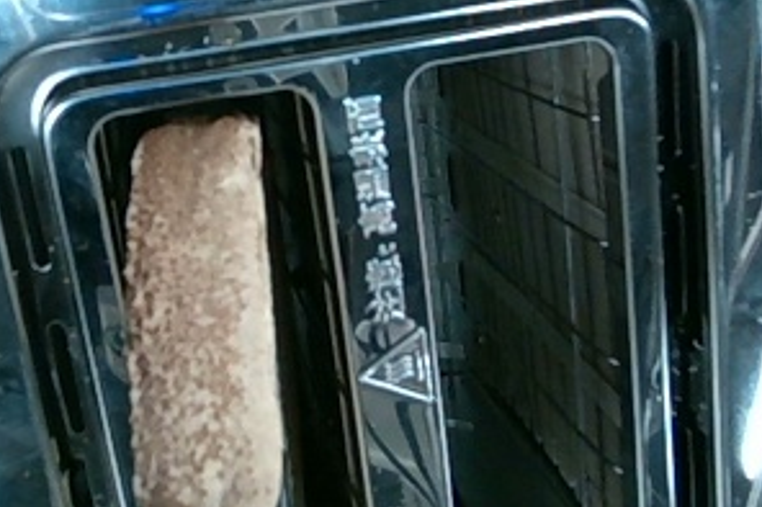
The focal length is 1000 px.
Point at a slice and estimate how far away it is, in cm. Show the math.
Location: (202, 325)
Opposite edges: (133, 432), (282, 421)
Size in pixels = √((282 - 133)² + (432 - 421)²) = 149 px
True size ≈ 1.9 cm
Distance from the camera = focal length × true size / size in pixels = 1000 × 1.9 / 149 = 12.8 cm
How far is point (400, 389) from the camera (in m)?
0.176
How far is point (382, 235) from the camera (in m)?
0.169
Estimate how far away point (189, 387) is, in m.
0.126
